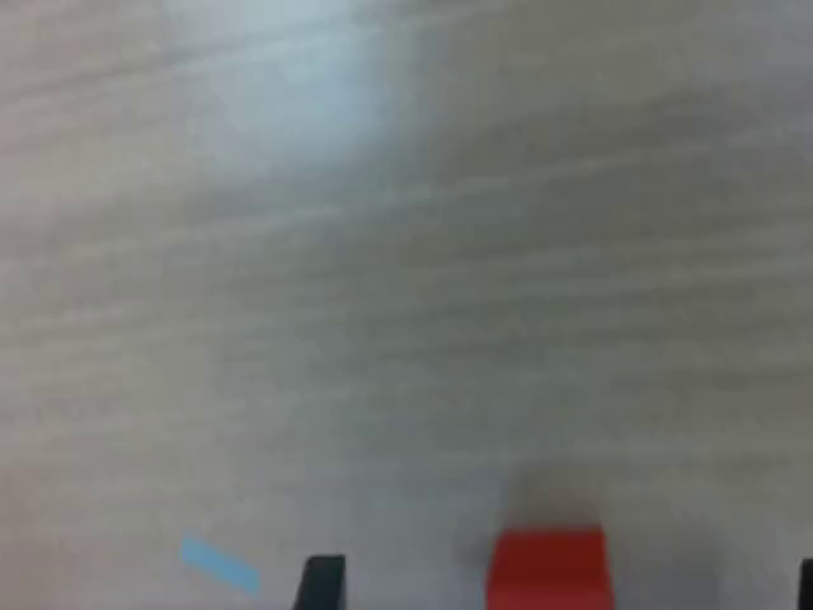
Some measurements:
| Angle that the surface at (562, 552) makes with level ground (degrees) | 88 |
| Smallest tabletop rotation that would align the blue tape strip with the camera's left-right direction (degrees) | 22 |
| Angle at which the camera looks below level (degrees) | 71 |
